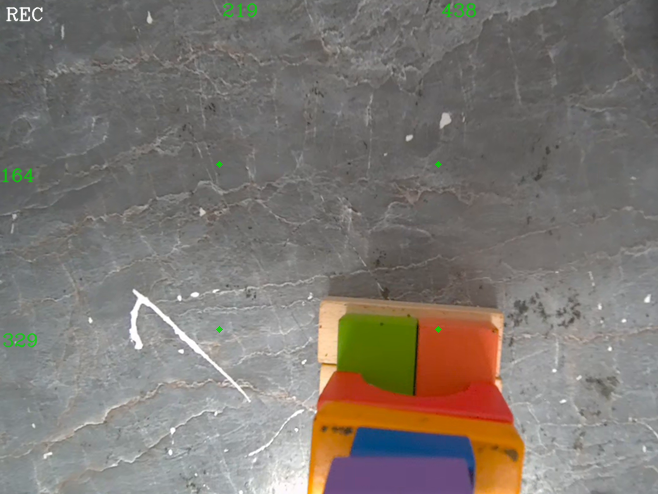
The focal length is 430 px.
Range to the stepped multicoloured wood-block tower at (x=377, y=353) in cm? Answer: 15.5 centimeters.
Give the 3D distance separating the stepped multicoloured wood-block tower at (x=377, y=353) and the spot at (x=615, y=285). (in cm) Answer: 10.5 centimeters.
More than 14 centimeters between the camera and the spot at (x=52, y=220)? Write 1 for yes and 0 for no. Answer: 1
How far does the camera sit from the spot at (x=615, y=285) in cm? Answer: 16.1 centimeters.
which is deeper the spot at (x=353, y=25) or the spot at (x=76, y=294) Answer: The spot at (x=76, y=294).
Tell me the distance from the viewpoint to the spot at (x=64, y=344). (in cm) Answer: 21.7 centimeters.
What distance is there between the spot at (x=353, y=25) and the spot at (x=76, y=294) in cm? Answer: 16.7 centimeters.
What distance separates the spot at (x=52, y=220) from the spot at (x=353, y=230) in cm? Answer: 13.7 centimeters.
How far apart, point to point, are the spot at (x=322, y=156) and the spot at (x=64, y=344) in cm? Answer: 14.4 centimeters.
